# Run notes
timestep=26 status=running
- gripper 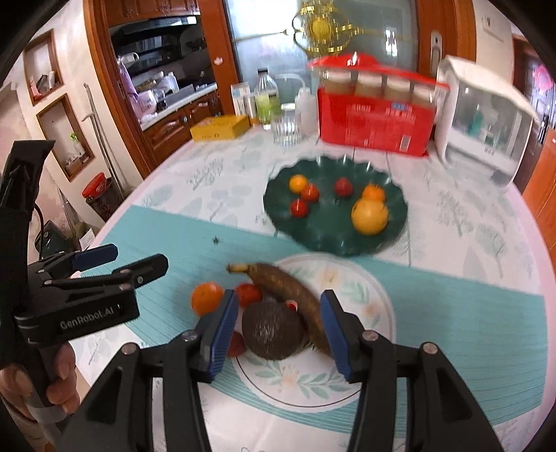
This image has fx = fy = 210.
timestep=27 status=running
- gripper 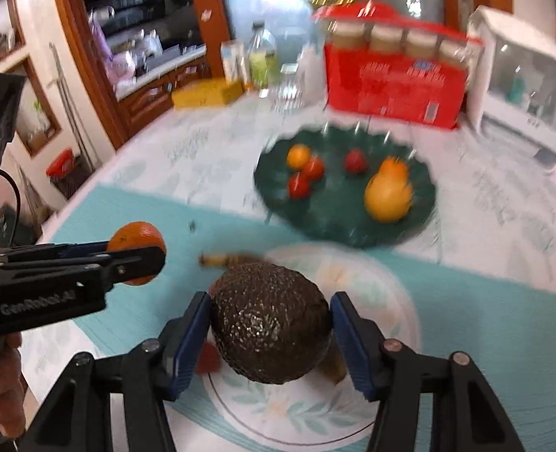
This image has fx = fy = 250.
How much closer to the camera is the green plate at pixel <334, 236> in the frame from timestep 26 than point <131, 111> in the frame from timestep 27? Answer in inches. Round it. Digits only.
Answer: 34
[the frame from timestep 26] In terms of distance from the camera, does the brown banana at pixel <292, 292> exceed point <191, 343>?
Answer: yes
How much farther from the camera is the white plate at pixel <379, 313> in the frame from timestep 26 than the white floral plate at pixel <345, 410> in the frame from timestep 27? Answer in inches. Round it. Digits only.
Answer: 3
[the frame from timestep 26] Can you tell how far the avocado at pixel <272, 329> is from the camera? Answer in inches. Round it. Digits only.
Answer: 7
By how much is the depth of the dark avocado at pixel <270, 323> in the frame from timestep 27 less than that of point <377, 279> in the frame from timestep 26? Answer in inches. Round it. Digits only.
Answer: 7
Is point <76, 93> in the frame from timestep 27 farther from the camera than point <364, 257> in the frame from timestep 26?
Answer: yes
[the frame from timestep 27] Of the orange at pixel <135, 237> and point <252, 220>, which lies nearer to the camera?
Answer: orange at pixel <135, 237>
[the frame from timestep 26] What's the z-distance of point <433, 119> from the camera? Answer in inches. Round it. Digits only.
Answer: 13
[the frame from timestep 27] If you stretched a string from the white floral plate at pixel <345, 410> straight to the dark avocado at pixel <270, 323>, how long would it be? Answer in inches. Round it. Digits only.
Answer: 6
